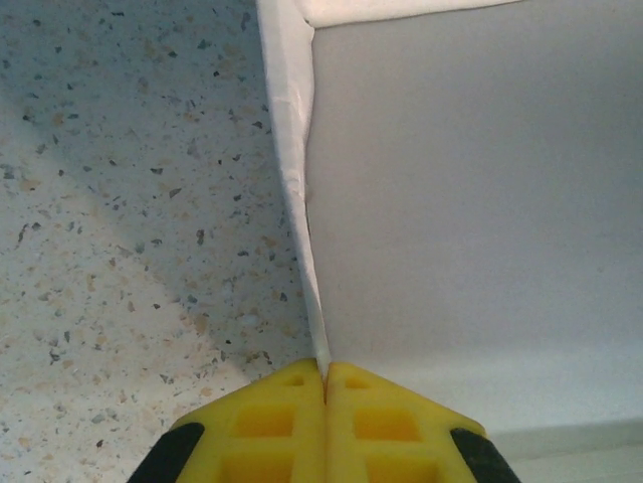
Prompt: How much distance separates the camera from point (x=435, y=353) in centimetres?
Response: 11.3 cm, roughly.

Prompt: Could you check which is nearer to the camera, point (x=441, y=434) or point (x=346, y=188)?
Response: It looks like point (x=441, y=434) is nearer.

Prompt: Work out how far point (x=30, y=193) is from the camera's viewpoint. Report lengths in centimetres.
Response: The depth is 10.6 cm.

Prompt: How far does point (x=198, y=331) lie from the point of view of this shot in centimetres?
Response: That's 11.1 cm.

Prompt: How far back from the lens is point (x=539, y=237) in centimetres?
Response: Roughly 11.6 cm.

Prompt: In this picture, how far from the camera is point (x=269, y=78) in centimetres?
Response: Its depth is about 10.6 cm.

